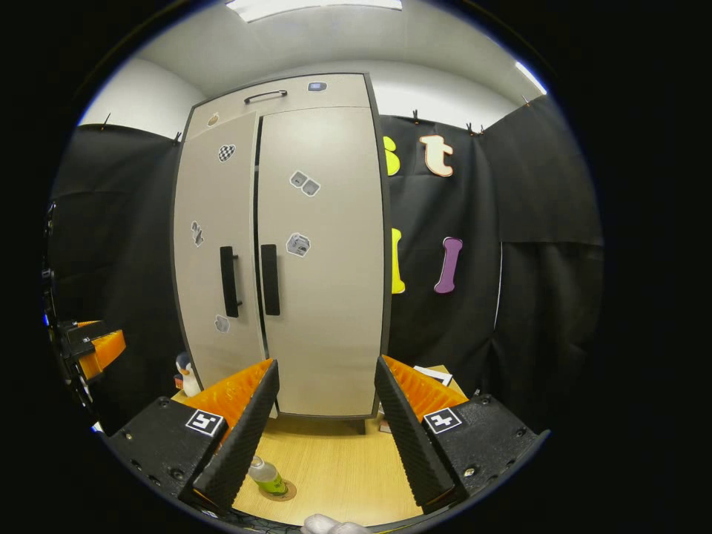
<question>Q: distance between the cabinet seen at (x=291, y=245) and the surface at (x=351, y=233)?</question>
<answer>0.106 m</answer>
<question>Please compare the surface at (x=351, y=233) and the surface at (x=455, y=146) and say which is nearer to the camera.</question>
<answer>the surface at (x=351, y=233)</answer>
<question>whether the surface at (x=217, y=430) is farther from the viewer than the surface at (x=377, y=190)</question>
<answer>no</answer>
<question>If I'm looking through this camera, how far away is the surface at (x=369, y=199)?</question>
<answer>0.384 m</answer>
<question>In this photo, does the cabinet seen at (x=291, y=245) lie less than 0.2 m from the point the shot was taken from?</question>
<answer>no</answer>
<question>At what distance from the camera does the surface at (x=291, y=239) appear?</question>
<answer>0.377 m</answer>
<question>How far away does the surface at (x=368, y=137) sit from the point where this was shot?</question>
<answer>0.373 m</answer>
